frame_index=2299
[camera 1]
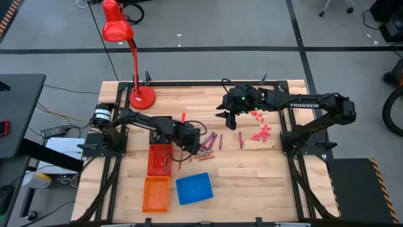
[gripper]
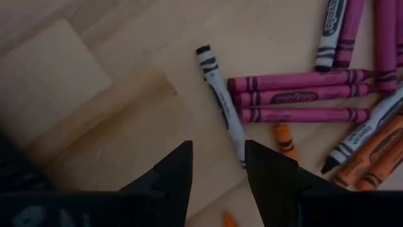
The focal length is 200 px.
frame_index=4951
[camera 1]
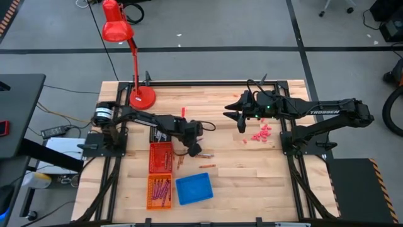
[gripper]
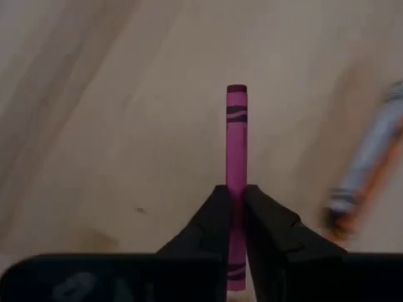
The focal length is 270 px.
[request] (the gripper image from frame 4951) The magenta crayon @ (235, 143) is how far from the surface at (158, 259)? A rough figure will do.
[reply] About 3 inches, straight-line.
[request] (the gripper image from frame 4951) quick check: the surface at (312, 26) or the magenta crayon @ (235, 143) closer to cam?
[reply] Going with the magenta crayon @ (235, 143).
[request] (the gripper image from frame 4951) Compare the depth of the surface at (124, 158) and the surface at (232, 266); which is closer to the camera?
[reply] The nearer one is the surface at (232, 266).
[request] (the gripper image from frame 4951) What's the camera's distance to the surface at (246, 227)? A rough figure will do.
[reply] Roughly 4 inches.
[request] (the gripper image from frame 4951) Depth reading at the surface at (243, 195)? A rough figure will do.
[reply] 4 inches.
